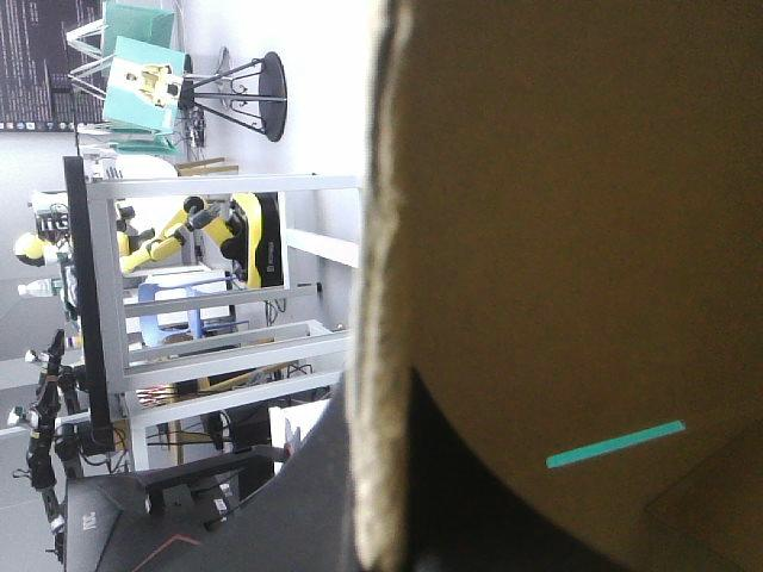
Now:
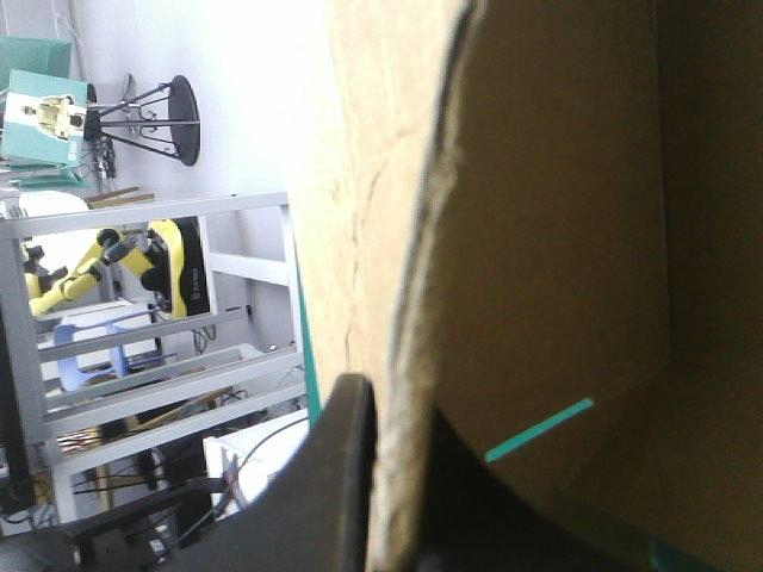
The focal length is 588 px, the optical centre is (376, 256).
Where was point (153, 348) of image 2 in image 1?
[227, 314]
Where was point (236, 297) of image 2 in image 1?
[308, 273]
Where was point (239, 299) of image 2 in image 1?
[310, 276]
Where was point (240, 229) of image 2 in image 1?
[317, 208]
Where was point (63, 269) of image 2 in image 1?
[151, 231]
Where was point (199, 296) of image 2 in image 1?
[273, 269]
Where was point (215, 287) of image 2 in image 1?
[289, 262]
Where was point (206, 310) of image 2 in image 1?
[279, 283]
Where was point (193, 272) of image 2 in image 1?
[270, 245]
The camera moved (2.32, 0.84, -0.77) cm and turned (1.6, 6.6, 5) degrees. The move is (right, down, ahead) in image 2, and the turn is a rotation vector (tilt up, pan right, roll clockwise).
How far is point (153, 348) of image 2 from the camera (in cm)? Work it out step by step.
Match in image 1: (227, 314)
Lens distortion: small
With the camera's turn undone = (227, 314) rotated by (-1.6, -6.6, -5) degrees = (159, 349)
Shift in x = 159 − 153 = 6 px, too small to triangulate
Estimated depth ≈ 384.3 cm
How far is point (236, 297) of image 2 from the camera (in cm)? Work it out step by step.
Match in image 1: (308, 273)
Lens distortion: small
With the camera's turn undone = (308, 273) rotated by (-1.6, -6.6, -5) degrees = (241, 299)
Shift in x = 241 − 236 = 5 px, too small to triangulate
Estimated depth ≈ 348.5 cm
